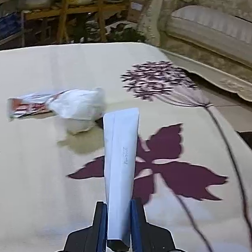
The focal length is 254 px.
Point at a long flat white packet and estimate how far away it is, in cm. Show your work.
Location: (121, 171)
Opposite edges: (104, 180), (133, 180)
Span in pixels = 133 - 104 = 29 px
True span: about 1.5 cm
Distance from the camera = focal length * true span / span in pixels = 254 * 1.5 / 29 = 13.1 cm
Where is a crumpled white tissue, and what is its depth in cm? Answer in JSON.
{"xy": [80, 107], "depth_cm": 22.5}
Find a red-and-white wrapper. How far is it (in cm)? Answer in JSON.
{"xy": [28, 107], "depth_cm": 25.2}
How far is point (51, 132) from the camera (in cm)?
24.3
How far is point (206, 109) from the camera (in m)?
0.297
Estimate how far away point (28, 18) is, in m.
1.002
